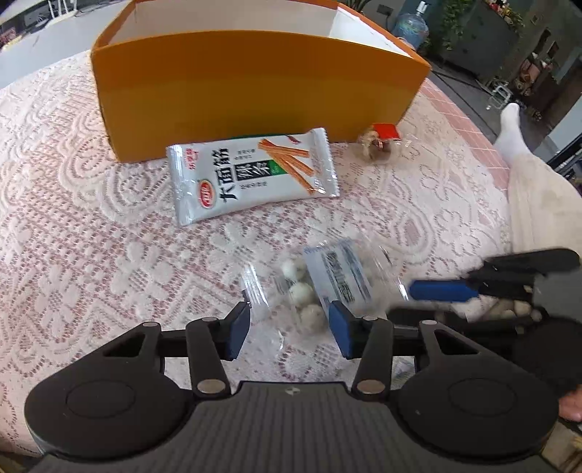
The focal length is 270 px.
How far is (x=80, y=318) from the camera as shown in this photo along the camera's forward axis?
141 mm

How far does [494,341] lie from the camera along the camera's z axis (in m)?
0.108

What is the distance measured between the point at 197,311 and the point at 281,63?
185 mm

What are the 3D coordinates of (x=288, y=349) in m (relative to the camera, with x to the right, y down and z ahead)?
(-0.002, 0.069, 0.169)

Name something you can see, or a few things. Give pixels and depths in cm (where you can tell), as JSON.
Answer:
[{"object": "pink-and-white lace tablecloth", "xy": [91, 226]}, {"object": "red label", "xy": [386, 131], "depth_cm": 24.0}, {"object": "white spicy-strip snack packet", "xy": [251, 174], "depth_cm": 20.6}, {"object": "open orange cardboard box", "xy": [254, 91], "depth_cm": 18.5}]

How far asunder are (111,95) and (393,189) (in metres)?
0.268

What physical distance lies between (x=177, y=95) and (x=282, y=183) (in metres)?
0.108

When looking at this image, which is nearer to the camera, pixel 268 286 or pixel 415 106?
pixel 268 286

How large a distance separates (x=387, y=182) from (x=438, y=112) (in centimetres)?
28.3

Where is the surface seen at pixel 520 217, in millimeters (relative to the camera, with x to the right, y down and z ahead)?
(343, -40, 300)

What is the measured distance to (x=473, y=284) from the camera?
0.165m

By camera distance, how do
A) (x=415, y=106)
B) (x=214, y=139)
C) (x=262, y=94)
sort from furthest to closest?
(x=415, y=106)
(x=214, y=139)
(x=262, y=94)

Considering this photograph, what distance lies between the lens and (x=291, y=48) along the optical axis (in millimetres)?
159

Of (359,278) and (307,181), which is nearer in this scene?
(359,278)

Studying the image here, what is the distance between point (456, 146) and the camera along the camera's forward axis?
1.187ft

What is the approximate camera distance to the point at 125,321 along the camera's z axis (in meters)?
0.150

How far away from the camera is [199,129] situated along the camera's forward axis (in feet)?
0.662

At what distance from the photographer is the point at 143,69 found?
5.25 inches
